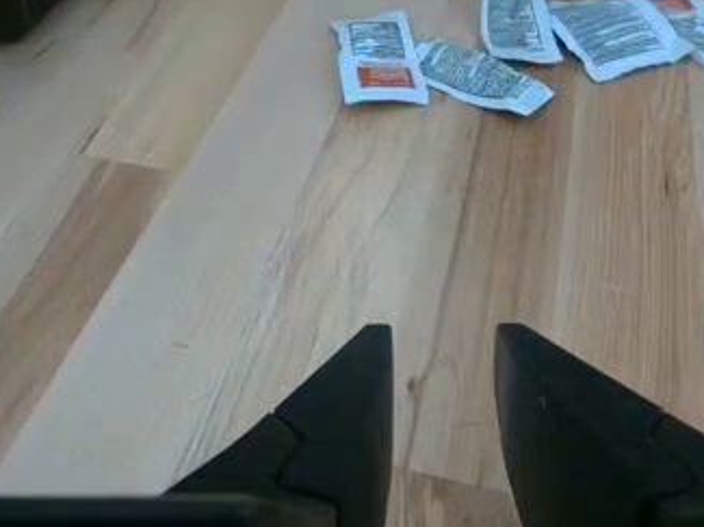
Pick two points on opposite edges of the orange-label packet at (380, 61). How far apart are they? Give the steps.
Real size ≈ 3.4 cm
Opposite edges: (338, 69), (417, 56)
Size in pixels = √((417 − 338)² + (69 − 56)²) = 80 px
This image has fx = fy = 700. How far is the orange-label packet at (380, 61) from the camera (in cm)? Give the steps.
Depth = focal length × real size / size in pixels = 700 × 3.4 / 80 = 29.8 cm
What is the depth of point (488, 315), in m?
0.209
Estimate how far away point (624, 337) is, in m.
0.204
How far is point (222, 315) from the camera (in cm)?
20.8
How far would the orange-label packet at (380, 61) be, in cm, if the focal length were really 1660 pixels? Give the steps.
Depth = focal length × real size / size in pixels = 1660 × 3.4 / 80 = 70.5 cm
